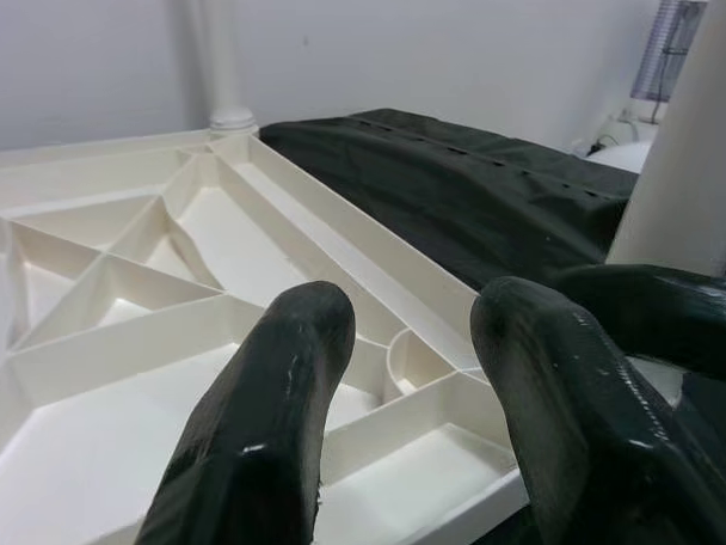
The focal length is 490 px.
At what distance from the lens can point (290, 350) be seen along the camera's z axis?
6.9 cm

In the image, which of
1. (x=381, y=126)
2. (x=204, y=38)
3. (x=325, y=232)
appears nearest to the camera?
(x=325, y=232)

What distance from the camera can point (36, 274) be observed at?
306 millimetres

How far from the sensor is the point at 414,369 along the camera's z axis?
0.23 m

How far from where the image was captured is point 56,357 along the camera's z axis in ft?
0.71

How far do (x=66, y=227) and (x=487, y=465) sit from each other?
333 mm

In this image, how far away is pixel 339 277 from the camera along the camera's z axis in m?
0.30

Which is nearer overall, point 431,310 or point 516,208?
point 431,310

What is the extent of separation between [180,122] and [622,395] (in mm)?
597

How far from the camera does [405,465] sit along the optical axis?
0.20m

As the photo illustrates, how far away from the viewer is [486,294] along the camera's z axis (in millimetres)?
97

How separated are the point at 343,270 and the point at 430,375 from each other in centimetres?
9.3

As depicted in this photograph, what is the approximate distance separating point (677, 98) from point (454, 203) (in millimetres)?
276

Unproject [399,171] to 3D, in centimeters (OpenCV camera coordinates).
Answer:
(3.8, -10.3, 50.6)

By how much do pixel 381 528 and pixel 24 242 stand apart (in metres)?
0.29

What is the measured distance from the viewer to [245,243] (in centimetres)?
35.8

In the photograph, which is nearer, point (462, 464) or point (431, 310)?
point (462, 464)

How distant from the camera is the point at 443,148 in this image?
0.60 meters

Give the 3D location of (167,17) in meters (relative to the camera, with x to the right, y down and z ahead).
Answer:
(-0.208, -0.271, 0.526)

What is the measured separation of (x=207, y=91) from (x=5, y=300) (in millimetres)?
332

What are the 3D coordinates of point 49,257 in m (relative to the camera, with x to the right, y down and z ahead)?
(-0.196, -0.009, 0.309)

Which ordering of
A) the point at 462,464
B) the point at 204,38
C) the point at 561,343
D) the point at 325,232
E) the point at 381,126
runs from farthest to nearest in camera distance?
the point at 381,126 > the point at 204,38 > the point at 325,232 > the point at 462,464 > the point at 561,343

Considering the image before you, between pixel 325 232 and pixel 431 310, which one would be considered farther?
pixel 325 232
